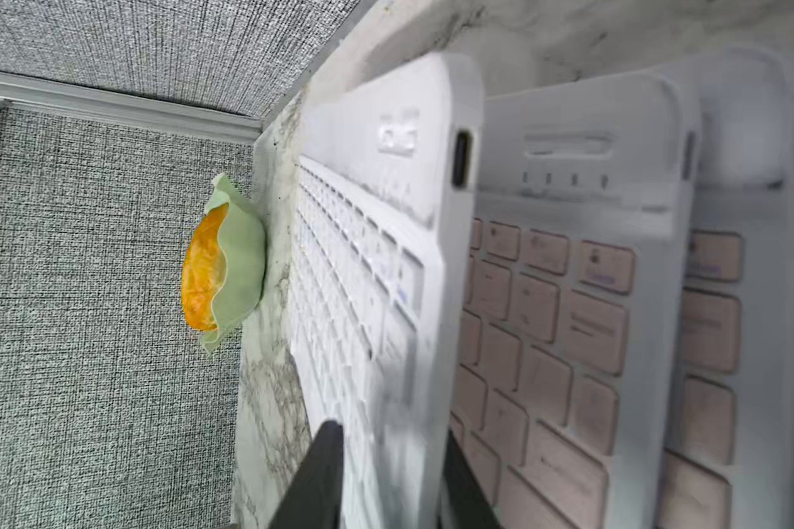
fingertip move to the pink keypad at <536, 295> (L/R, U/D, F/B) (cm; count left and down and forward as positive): (-4, -1, 3)
